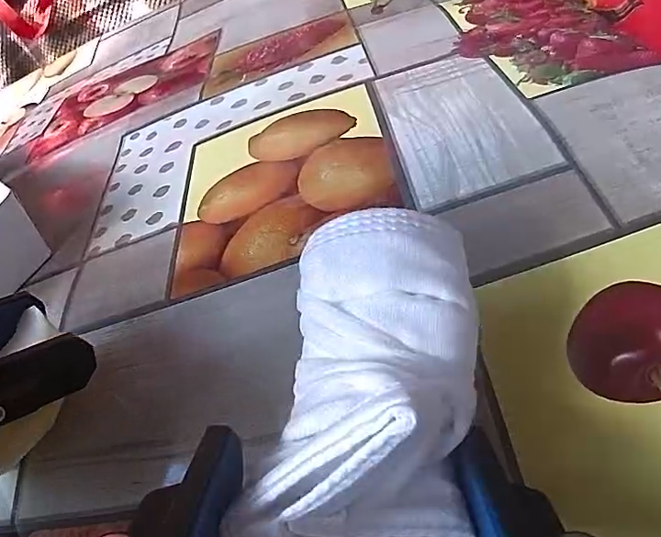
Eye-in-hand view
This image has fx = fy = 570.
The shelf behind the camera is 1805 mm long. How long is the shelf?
1805 mm
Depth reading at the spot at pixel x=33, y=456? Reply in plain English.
The depth is 172mm.
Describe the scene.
A white bundle of folded fabric sits between the two dark gripper fingers at the bottom of the view. It is over a surface covered with a patchwork print of fruit pictures, grey wood-look panels and dotted strips. A black object is partly visible at the left edge.
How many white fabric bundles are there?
One
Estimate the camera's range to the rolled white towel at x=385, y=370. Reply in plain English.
Maybe 106mm.
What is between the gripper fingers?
Fabric
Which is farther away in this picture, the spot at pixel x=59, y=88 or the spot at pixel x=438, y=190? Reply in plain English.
The spot at pixel x=59, y=88 is further away.
